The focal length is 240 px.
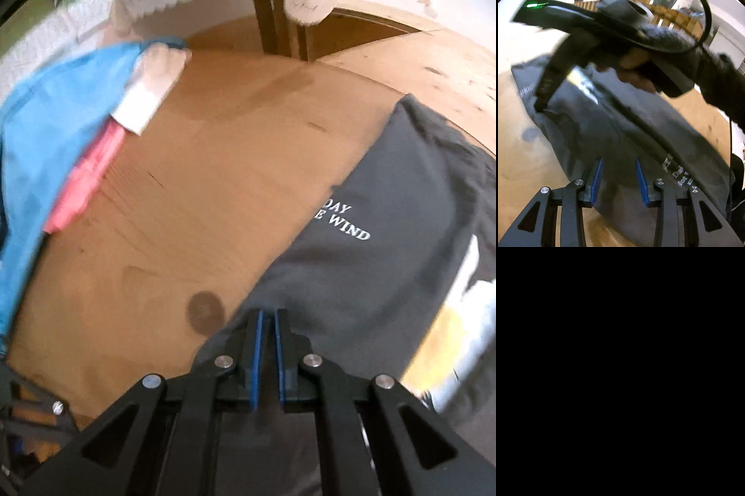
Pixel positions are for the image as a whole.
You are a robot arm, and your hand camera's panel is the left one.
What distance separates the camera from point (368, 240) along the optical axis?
121mm

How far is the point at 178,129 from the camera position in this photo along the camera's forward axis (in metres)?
0.228

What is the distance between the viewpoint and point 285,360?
3.08 inches

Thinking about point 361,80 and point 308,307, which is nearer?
point 308,307

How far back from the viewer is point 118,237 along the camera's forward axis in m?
0.179

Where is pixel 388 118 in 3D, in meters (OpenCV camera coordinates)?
(0.133, -0.128, 0.174)

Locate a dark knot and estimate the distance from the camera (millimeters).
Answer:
(204, 311), 134 millimeters

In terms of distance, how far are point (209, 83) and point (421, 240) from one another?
323mm

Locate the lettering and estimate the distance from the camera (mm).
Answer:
(343, 225), 129 mm

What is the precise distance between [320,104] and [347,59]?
167 millimetres

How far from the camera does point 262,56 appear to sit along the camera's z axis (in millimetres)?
292

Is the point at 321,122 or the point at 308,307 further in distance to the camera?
the point at 321,122

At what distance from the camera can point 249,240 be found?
147mm

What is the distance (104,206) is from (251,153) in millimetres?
152

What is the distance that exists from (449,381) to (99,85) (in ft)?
1.581

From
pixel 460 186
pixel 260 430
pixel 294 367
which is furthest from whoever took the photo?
pixel 460 186

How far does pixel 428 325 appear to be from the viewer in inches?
3.66

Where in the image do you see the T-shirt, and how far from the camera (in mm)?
[400,267], 111 mm

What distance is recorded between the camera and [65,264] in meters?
0.187

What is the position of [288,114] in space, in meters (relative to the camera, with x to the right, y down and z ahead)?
(0.036, -0.128, 0.198)
